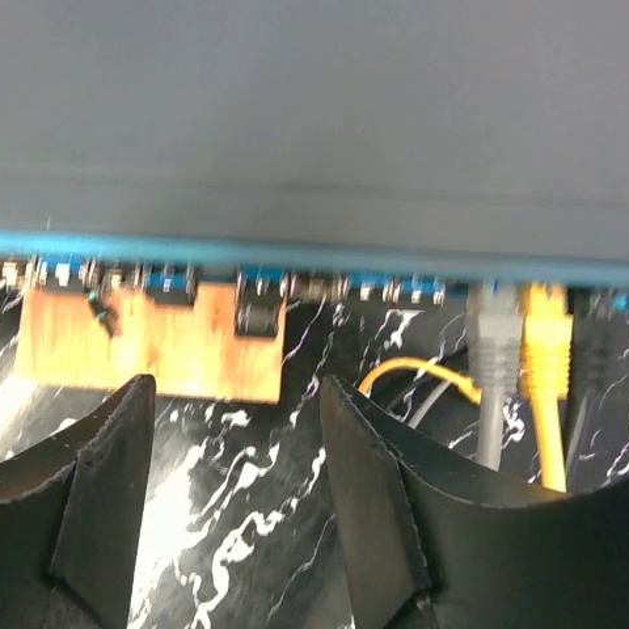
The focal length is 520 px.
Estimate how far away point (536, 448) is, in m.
0.452
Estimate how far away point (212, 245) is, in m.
0.133
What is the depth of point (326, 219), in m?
0.133
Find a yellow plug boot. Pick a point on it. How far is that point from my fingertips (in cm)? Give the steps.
Where the fingertips would meet: at (237, 387), depth ~ 14.9 cm
Yellow plug boot: at (548, 324), depth ~ 14.2 cm
Forward = object depth - fingertip depth = 14.2 - 14.9 = -0.7 cm
Right of the fingertips ~ 8.7 cm
Down from the fingertips ~ -1.8 cm
Straight-line distance = sqrt(forward**2 + right**2 + down**2) = sqrt((-0.7)**2 + 8.7**2 + (-1.8)**2) = 8.9 cm
